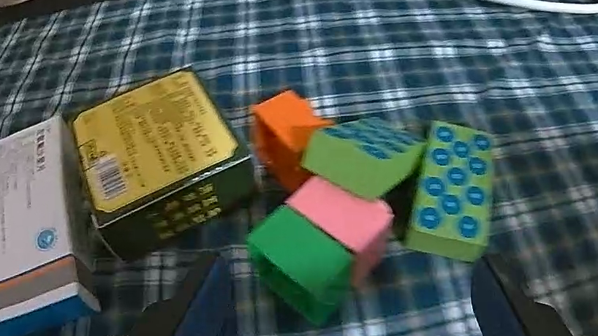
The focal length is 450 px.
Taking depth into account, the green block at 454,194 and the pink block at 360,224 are five centimetres apart.
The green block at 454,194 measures three centimetres across.
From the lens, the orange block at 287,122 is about eighteen centimetres away.
